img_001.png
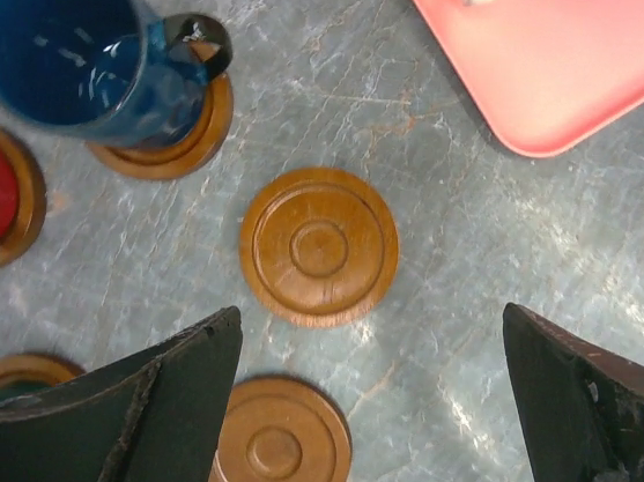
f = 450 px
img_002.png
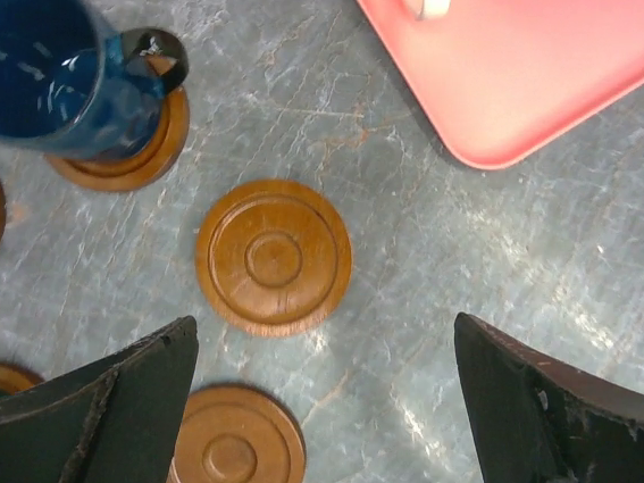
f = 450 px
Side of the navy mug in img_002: left.
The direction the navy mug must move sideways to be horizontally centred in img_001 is right.
